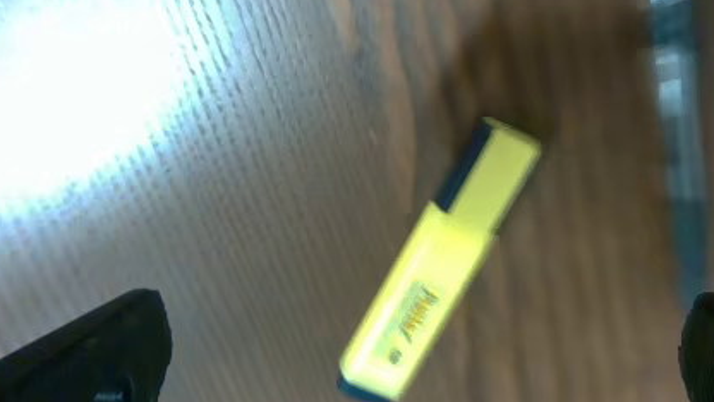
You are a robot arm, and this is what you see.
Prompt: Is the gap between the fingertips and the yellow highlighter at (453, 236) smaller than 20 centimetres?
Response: yes

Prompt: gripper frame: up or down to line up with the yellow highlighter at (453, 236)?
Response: down

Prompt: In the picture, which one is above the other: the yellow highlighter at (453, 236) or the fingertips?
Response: the yellow highlighter at (453, 236)

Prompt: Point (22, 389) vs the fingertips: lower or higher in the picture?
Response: lower

